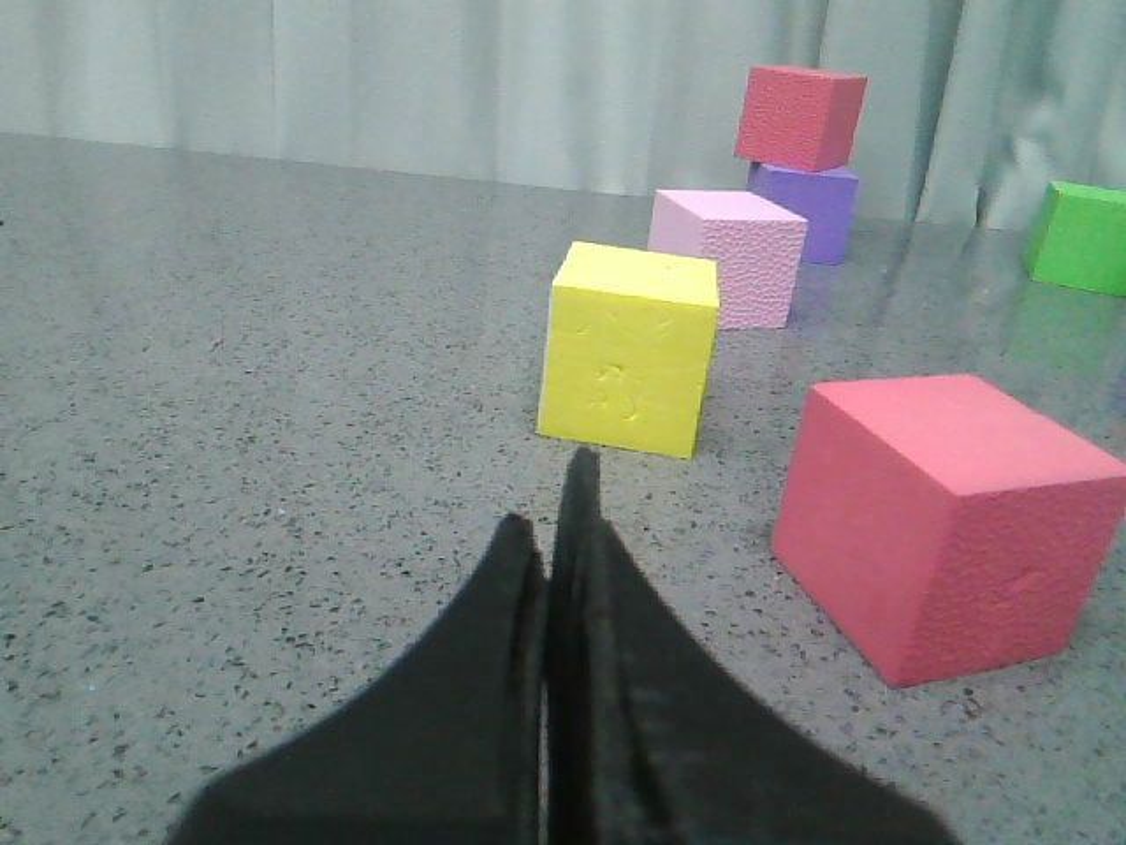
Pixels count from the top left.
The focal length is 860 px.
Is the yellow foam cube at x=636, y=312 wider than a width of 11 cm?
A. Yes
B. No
B.
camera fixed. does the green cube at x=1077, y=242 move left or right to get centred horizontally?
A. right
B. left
B.
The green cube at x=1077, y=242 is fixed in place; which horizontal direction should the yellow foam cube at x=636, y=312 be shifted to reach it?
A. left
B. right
B.
